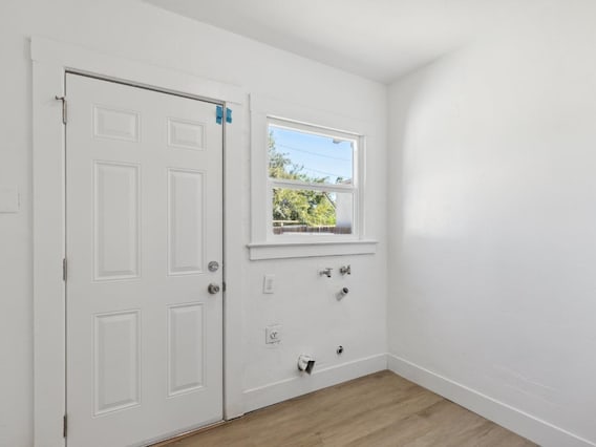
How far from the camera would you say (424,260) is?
2664 mm

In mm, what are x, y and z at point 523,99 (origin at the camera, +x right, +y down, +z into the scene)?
(1427, -787, 2021)

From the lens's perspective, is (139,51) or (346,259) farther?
(346,259)

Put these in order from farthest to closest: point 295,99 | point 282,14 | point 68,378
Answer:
1. point 295,99
2. point 282,14
3. point 68,378

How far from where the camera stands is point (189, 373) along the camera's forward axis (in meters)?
2.04

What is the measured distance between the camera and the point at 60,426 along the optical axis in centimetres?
166

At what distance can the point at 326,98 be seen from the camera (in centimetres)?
264

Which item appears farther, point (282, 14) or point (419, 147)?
point (419, 147)

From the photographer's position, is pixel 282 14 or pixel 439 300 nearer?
pixel 282 14

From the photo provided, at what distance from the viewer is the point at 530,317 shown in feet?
6.48

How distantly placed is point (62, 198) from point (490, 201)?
261cm

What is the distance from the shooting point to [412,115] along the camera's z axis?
276 cm

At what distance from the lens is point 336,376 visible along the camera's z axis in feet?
8.70

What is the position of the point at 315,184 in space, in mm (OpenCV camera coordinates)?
(145, -327, 2667)

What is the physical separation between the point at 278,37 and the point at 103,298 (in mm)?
2021

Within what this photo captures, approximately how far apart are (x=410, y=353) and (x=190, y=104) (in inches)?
103

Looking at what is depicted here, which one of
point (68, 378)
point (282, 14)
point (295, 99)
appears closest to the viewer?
point (68, 378)

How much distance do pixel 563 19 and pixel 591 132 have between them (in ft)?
2.24

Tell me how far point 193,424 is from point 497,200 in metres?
2.47

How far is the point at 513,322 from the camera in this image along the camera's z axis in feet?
6.76

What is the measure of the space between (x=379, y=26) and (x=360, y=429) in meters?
2.65

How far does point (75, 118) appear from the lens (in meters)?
1.73

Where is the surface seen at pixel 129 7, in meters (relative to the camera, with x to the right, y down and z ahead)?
(-0.98, -1.25, 1.87)
